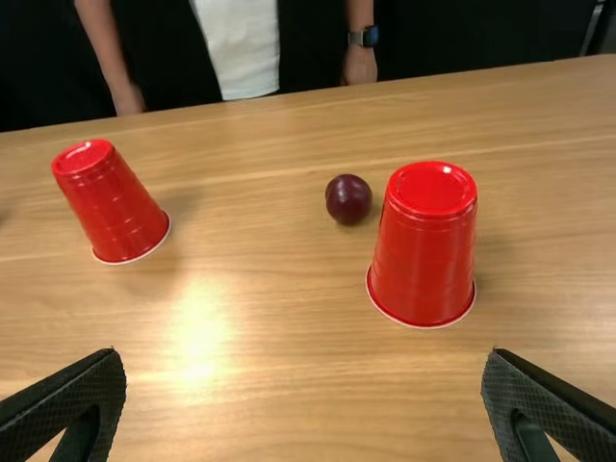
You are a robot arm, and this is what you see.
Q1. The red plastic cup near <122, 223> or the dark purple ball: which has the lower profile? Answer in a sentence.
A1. The one that's less tall is the dark purple ball.

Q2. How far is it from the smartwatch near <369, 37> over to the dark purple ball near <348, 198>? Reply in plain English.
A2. Straight-line distance, the smartwatch near <369, 37> to the dark purple ball near <348, 198>: 43.9 centimeters.

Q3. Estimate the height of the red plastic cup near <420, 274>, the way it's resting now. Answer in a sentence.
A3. In this pose, the height of the red plastic cup near <420, 274> is 11.5 centimeters.

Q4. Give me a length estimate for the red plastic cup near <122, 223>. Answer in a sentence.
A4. The span of the red plastic cup near <122, 223> along its longest direction is 13.6 centimeters.

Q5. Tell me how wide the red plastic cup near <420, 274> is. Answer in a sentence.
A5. The real width of the red plastic cup near <420, 274> is roughly 7.1 centimeters.

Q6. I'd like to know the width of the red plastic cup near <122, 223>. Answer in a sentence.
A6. Width-wise, the red plastic cup near <122, 223> comes in at 7.2 centimeters.

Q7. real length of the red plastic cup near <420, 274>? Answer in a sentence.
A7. Based on the photo, the length of the red plastic cup near <420, 274> is estimated at 13.8 centimeters.

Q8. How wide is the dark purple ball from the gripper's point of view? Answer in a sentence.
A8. For the dark purple ball, the width is 4.8 centimeters.

